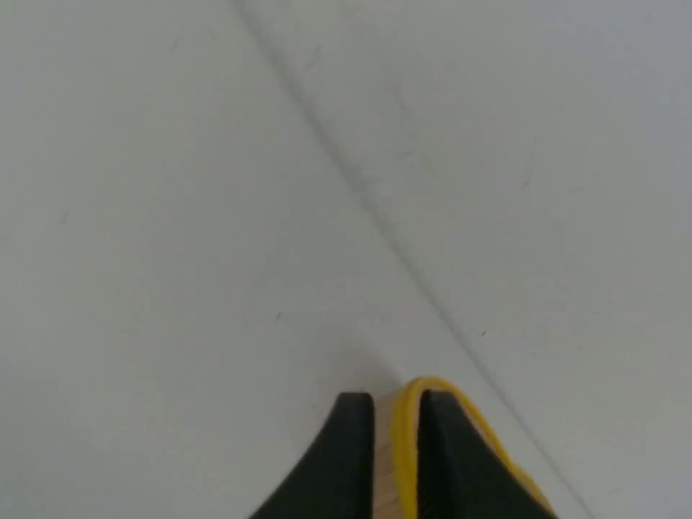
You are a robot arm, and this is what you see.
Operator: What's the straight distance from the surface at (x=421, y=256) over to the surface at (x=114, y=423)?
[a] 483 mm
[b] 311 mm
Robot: b
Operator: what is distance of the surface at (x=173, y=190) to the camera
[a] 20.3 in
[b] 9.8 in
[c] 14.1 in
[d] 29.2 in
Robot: a
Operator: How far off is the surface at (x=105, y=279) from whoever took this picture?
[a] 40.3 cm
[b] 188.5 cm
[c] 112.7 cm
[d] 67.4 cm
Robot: a
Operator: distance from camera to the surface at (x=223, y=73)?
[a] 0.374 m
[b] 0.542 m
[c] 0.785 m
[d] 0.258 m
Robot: b
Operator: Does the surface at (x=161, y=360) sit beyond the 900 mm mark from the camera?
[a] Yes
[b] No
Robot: b
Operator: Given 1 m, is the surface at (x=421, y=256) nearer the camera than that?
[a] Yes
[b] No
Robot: a
